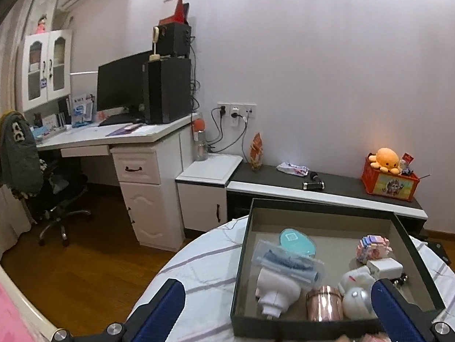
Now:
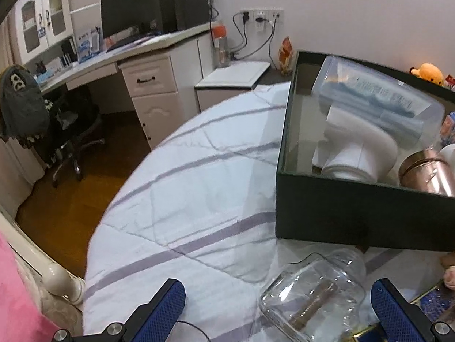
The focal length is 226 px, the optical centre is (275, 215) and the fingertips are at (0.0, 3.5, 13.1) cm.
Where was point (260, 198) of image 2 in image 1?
[225, 316]
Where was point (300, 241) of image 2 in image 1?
[247, 338]
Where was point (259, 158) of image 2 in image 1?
[225, 289]
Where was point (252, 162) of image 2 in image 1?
[221, 292]
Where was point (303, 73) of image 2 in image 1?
[257, 212]
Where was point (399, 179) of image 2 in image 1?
[305, 302]
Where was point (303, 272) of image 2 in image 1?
out of view
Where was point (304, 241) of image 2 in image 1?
[249, 338]
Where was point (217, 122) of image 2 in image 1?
[199, 259]
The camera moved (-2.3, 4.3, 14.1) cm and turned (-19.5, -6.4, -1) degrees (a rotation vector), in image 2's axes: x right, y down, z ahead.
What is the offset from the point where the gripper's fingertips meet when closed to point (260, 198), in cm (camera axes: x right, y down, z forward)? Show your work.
Same point in image 1: (225, 316)
Lens distortion: too large to triangulate
Depth ≈ 15.4 cm
Right of the camera = (x - centre x) × depth / focal length = (260 - 275) × 15.4 / 226 = -1.0 cm
Down from the camera = (y - centre y) × depth / focal length = (198 - 215) × 15.4 / 226 = -1.2 cm
From the fingertips = (right, down, depth) - fingertips = (-1.0, -1.2, 15.4) - (0.0, 3.5, 13.1) = (-1.0, -4.7, 2.3) cm
Between the fingers? no
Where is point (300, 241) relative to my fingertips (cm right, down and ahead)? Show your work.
Same point in image 1: (247, 338)
Lens distortion: too large to triangulate
Depth ≈ 13.7 cm
Right of the camera = (x - centre x) × depth / focal length = (300 - 275) × 13.7 / 226 = 1.5 cm
Down from the camera = (y - centre y) × depth / focal length = (241 - 215) × 13.7 / 226 = 1.6 cm
From the fingertips = (right, down, depth) - fingertips = (1.5, 1.6, 13.7) - (0.0, 3.5, 13.1) = (1.5, -1.9, 0.6) cm
Between the fingers? maybe
